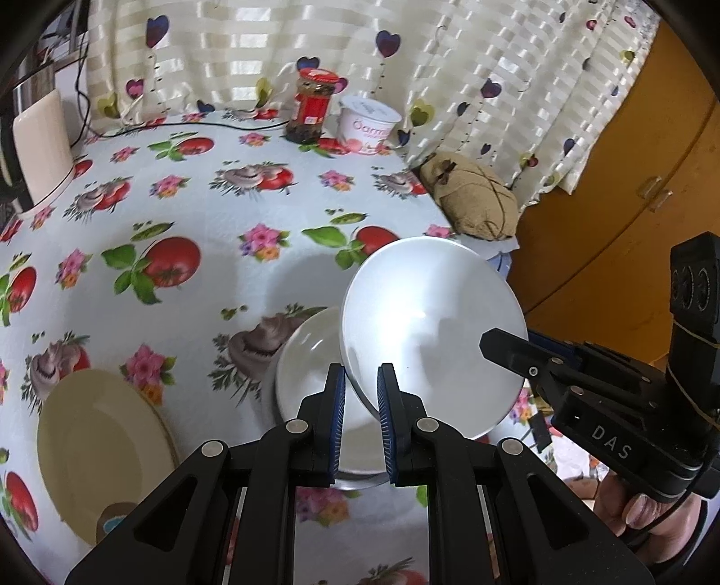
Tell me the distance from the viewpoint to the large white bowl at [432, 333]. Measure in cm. 17.9 centimeters
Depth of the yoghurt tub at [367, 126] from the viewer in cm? 39.9 centimeters
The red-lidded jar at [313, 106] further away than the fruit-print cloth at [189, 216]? Yep
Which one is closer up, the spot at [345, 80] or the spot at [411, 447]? The spot at [411, 447]
